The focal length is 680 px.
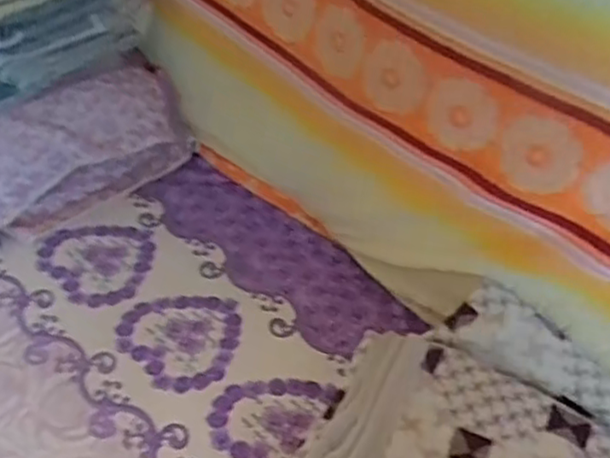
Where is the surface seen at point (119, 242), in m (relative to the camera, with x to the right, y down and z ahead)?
(-0.309, 0.022, 1.112)

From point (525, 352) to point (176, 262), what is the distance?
550mm

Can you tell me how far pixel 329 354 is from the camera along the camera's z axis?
3.350 ft

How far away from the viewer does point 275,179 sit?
119.3 centimetres

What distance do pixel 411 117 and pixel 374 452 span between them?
0.419 metres

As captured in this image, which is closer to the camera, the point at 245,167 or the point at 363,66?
the point at 363,66

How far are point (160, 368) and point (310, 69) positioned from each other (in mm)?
474

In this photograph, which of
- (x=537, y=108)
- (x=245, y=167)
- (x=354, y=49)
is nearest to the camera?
(x=537, y=108)

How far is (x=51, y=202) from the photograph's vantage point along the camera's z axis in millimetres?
1123

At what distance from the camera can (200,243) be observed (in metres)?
1.132

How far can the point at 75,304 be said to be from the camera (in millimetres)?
1012

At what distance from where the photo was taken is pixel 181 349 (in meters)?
0.986

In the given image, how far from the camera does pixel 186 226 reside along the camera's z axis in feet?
3.857

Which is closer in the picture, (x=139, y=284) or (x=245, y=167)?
(x=139, y=284)

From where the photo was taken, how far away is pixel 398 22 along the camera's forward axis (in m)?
0.772

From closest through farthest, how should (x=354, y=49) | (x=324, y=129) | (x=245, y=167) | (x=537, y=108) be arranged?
(x=537, y=108)
(x=354, y=49)
(x=324, y=129)
(x=245, y=167)

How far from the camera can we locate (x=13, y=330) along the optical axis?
97.0 centimetres

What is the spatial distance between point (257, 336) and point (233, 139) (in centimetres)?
37.3

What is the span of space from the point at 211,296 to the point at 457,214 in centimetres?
41.4

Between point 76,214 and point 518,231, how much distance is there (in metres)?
0.709

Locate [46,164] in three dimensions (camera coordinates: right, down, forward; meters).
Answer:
(-0.414, -0.103, 1.064)

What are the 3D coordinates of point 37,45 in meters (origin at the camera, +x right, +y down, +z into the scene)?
(-0.381, -0.261, 0.947)

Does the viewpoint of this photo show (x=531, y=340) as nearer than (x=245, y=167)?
Yes
